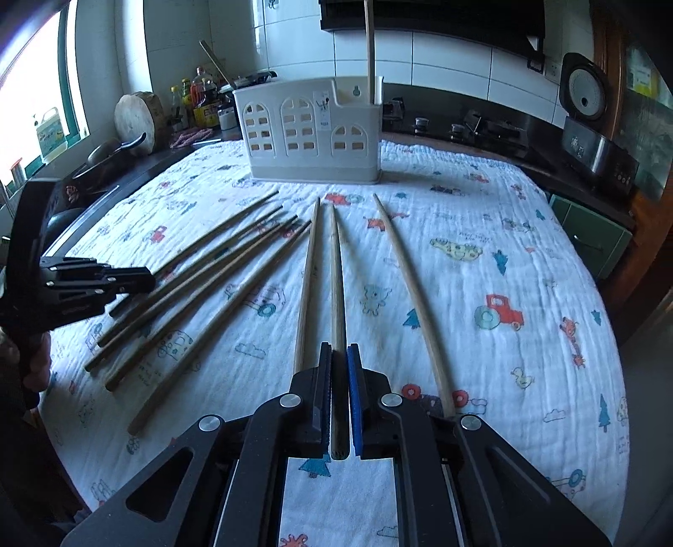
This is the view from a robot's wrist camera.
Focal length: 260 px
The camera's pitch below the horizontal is 44 deg.
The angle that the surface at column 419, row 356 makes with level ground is 0 deg.
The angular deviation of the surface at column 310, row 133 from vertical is 1 deg.
